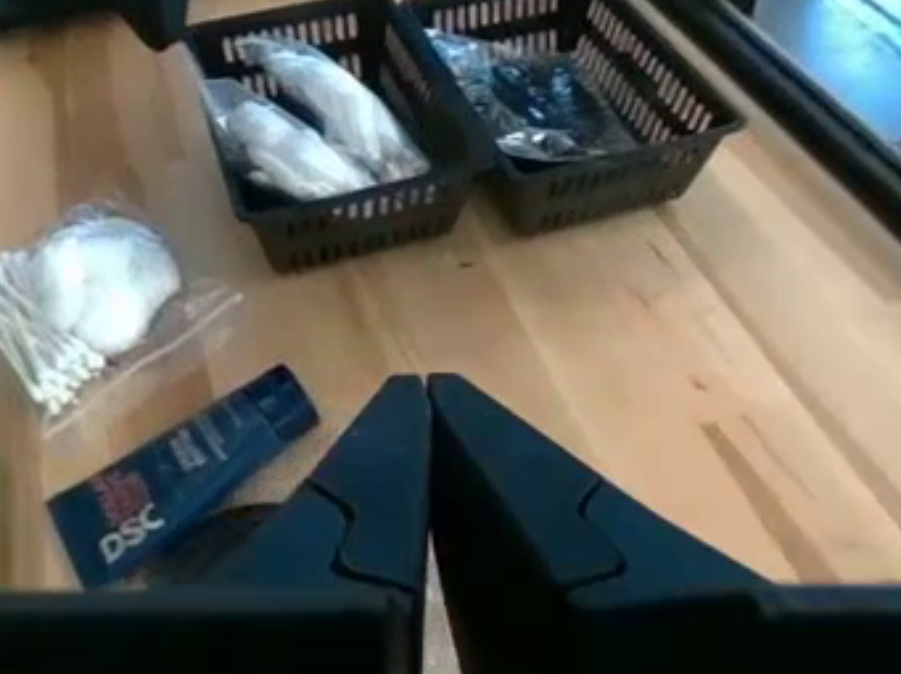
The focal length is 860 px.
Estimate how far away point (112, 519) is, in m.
0.304
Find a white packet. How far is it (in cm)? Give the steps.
Location: (93, 305)
Edges: (7, 357), (173, 254)
Span in pixels = √((173 − 7)² + (357 − 254)²) = 195 px
Actual span ≈ 8.2 cm
Distance = focal length × actual span ÷ span in pixels = 860 × 8.2 ÷ 195 = 36.2 cm
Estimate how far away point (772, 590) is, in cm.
3.6
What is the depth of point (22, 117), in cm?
48.8
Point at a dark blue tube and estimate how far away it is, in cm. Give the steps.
Location: (122, 511)
Edges: (66, 550), (312, 405)
Span in pixels = √((312 − 66)² + (550 − 405)²) = 286 px
Actual span ≈ 10.1 cm
Distance = focal length × actual span ÷ span in pixels = 860 × 10.1 ÷ 286 = 30.4 cm
